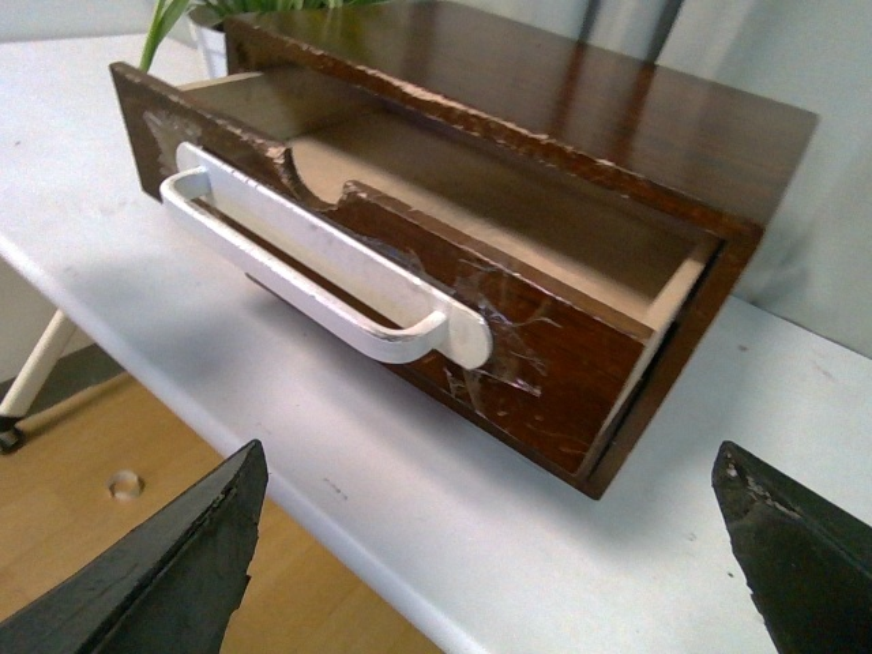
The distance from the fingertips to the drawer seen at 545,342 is 4.3 inches.
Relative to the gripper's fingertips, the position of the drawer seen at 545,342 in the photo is higher.
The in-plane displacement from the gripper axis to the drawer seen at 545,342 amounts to 1.3 inches right and 1.4 inches down.
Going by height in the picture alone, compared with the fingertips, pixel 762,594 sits lower.
